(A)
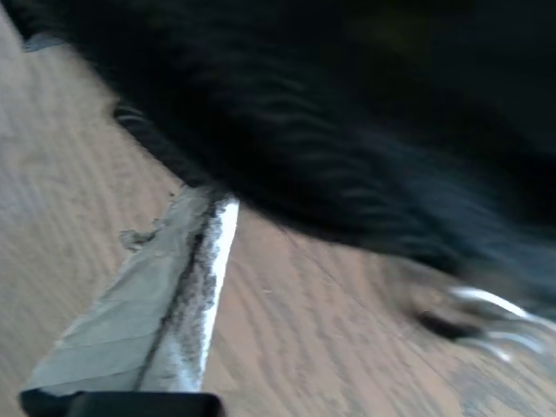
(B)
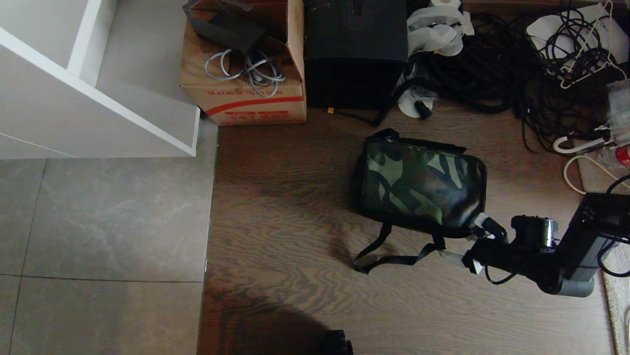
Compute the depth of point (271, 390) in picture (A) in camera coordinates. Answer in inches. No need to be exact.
10
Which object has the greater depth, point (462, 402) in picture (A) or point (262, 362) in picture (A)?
point (262, 362) in picture (A)
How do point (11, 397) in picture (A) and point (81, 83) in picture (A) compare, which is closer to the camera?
point (81, 83) in picture (A)
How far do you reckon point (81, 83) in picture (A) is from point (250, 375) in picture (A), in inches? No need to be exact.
8
